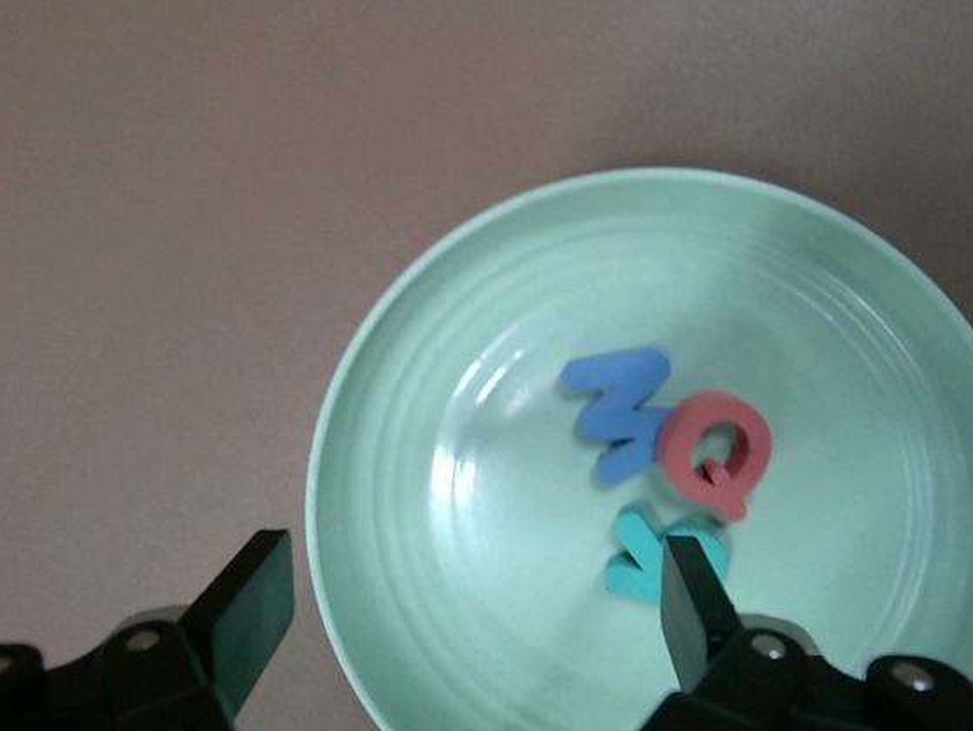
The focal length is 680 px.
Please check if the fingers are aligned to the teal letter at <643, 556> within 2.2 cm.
No.
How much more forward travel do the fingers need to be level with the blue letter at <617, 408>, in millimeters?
42 mm.
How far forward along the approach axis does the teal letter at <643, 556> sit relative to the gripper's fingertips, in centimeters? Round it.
The teal letter at <643, 556> is 4 cm ahead.
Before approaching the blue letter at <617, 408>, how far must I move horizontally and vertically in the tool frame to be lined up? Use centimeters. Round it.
Move the gripper 4 cm right and 3 cm up.
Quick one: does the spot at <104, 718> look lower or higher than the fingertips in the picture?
In the picture, the spot at <104, 718> appears lower than the fingertips.
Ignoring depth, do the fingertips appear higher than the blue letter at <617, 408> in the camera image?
No.
